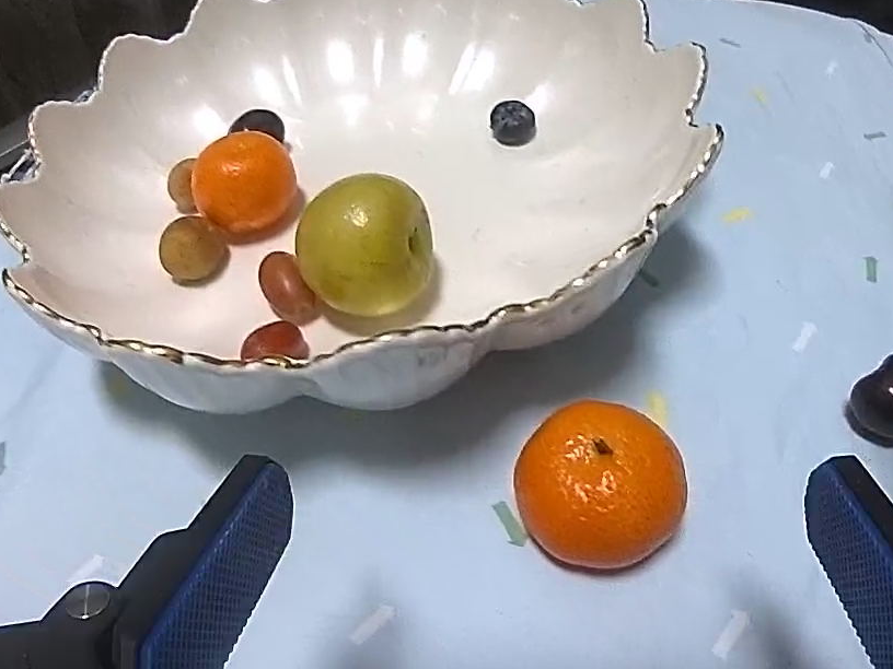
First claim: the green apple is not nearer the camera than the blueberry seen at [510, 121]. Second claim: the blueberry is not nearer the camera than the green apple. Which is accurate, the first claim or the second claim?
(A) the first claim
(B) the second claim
B
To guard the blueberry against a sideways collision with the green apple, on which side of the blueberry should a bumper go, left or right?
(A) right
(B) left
B
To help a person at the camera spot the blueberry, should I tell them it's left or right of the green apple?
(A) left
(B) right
B
